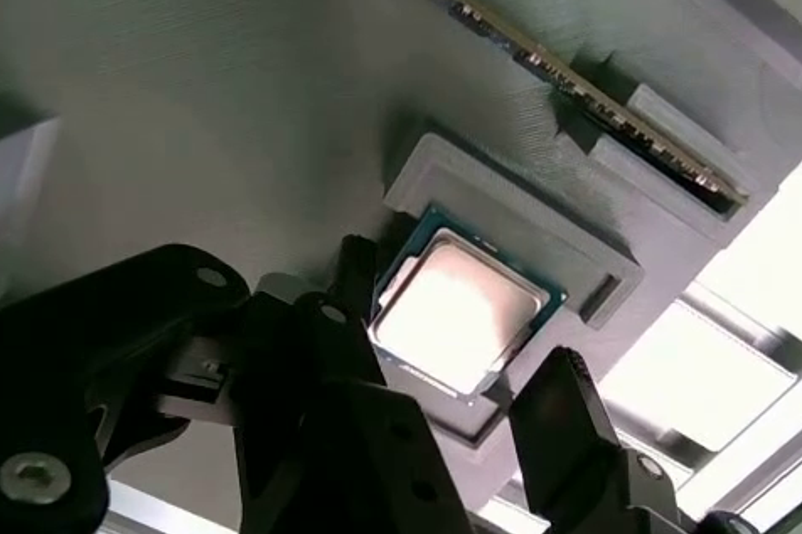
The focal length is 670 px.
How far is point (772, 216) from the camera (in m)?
0.158
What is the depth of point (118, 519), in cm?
21.6
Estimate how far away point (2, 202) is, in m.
0.143
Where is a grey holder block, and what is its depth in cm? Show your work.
Pixel: (443, 177)
Edges: (403, 163), (626, 295)
Size in the image = √((626 - 403)² + (295 - 163)²) = 259 px
Actual size ≈ 5.7 cm
Depth = focal length · actual size / size in the image = 670 · 5.7 / 259 = 14.7 cm
